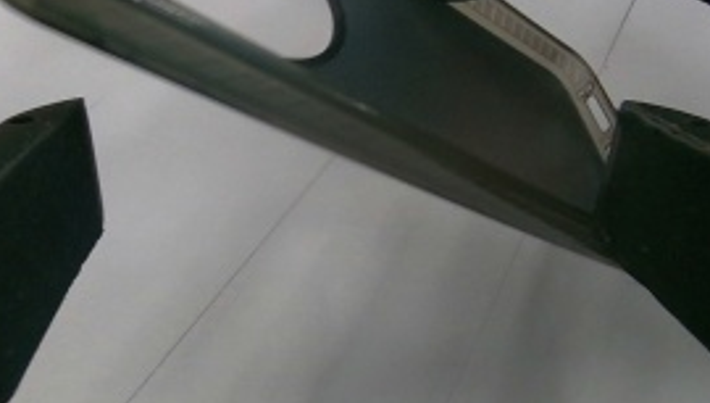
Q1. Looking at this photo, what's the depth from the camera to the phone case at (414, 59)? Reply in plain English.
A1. Depth: 129mm.

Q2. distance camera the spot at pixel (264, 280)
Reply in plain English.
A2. I'd estimate 223mm.

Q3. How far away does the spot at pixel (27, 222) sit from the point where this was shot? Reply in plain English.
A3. About 75mm from the camera.

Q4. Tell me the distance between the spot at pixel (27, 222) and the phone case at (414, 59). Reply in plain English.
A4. ~87mm

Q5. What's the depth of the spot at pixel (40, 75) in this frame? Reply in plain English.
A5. Somewhere near 245mm.

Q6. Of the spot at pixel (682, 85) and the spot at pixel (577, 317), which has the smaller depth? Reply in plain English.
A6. the spot at pixel (577, 317)

